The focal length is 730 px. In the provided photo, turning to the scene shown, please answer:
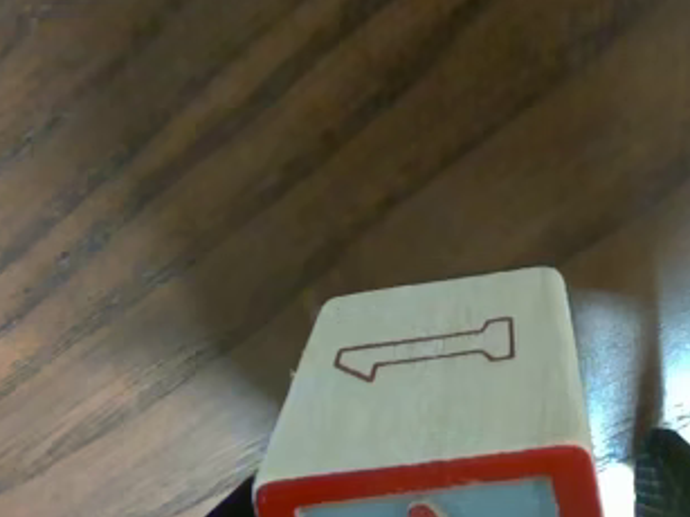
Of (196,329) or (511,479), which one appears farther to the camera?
(196,329)

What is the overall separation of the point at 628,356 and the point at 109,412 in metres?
0.069

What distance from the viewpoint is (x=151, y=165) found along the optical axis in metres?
0.087

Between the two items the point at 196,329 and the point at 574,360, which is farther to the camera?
the point at 196,329

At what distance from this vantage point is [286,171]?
8.5 cm

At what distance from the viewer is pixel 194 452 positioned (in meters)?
0.107

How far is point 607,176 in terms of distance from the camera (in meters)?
0.077

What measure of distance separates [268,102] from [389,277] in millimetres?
25

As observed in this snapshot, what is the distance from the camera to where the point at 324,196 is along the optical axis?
0.085 meters

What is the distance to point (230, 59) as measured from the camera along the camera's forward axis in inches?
3.13

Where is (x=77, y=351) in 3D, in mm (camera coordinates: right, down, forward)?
(-34, 12, 102)

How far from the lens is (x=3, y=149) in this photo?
0.295 ft

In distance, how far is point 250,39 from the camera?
0.257 ft

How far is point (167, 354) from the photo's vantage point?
0.327ft

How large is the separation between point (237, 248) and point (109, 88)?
0.022m

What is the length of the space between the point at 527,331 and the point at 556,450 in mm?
16

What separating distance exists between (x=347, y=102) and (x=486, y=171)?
0.056 ft

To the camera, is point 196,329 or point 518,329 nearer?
point 518,329

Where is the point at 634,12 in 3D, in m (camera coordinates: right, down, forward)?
(0.029, -0.025, 0.069)

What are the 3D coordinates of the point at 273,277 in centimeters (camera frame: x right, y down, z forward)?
(-0.8, 0.2, 9.1)
